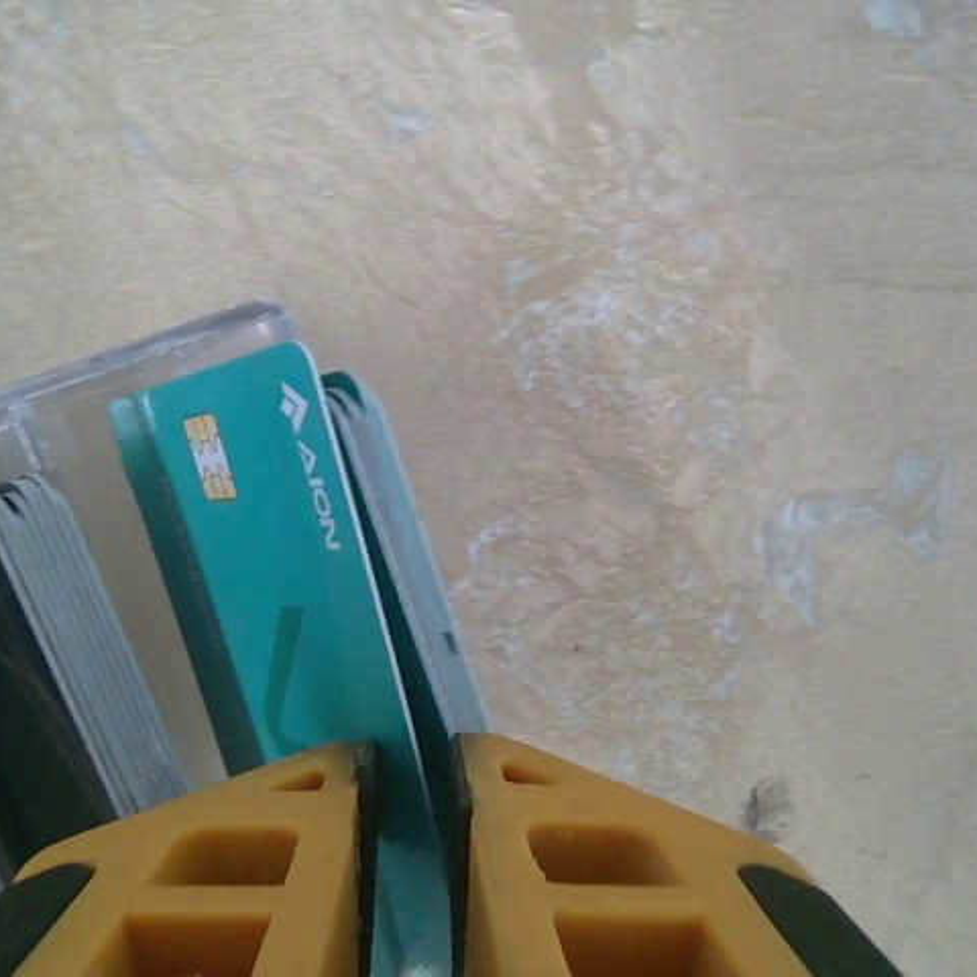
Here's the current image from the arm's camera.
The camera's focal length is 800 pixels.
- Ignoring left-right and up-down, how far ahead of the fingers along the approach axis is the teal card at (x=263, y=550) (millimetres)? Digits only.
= 13
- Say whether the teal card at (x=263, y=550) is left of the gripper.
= Yes.
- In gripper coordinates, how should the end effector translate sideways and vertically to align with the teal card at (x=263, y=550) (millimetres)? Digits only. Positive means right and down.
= [-18, -22]
